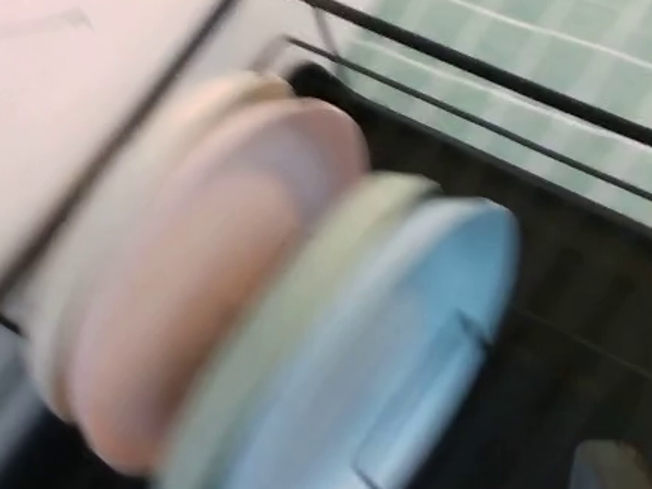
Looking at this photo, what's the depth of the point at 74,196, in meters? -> Somewhere near 0.463 m.
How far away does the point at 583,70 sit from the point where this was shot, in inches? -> About 22.1 in.
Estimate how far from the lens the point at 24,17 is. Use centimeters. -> About 38.7 cm from the camera.
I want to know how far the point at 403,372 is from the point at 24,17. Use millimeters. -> Looks like 225 mm.
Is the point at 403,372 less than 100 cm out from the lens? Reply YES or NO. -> YES
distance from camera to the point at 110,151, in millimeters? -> Approximately 470 mm.
